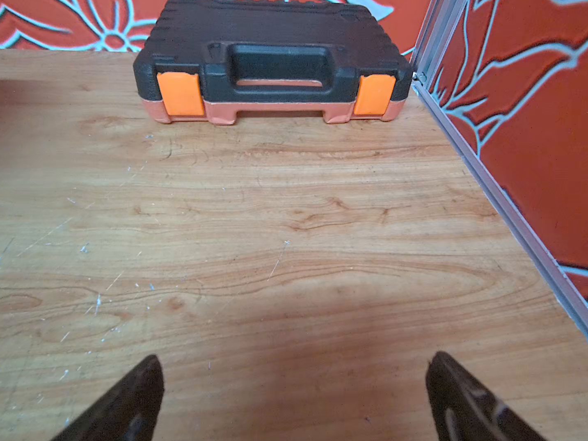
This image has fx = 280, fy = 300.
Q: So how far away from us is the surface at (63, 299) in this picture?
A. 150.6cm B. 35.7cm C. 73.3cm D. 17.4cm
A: D. 17.4cm
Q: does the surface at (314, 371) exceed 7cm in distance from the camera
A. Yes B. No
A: A. Yes
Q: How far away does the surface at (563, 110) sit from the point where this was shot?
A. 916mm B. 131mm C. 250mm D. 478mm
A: C. 250mm
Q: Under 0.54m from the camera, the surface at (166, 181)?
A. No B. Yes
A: B. Yes
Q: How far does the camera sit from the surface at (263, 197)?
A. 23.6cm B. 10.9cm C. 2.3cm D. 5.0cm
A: A. 23.6cm
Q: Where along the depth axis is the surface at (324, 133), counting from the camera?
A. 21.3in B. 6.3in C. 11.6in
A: C. 11.6in
